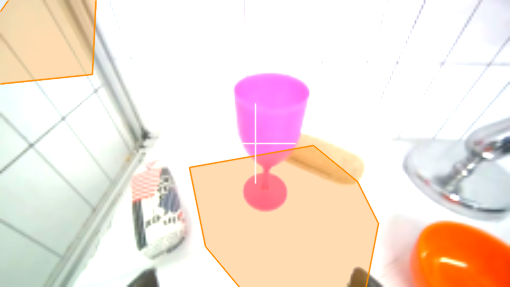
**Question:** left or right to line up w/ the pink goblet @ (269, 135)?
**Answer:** Right.

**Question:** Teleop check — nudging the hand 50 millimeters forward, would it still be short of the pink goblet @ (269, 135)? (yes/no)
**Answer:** Yes.

